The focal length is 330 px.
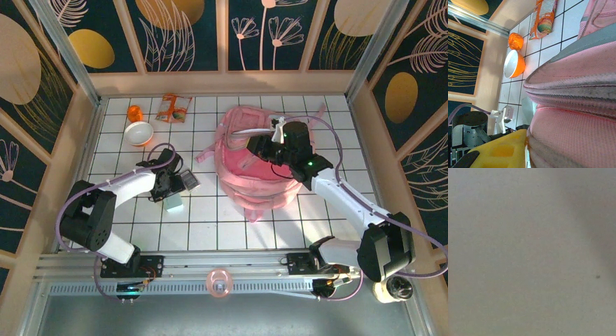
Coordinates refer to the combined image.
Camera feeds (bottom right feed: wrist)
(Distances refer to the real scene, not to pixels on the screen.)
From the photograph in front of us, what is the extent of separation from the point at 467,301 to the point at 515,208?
0.022 m

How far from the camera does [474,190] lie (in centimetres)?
6.6

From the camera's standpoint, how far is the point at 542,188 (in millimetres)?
65

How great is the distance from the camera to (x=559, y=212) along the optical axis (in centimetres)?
6.6

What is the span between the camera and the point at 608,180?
63 millimetres

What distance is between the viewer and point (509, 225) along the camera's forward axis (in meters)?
0.067

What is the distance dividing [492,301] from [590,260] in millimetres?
23

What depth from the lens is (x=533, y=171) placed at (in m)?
0.064

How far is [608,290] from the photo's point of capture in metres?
0.070

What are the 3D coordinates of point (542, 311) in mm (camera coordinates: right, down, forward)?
(2, 13, 72)

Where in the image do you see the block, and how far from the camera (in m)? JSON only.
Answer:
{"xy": [595, 242], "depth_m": 0.067}

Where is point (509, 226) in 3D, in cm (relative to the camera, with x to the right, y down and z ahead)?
(-0.4, -0.5, 6.7)

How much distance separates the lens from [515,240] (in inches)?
2.68

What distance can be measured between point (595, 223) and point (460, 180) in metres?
0.028
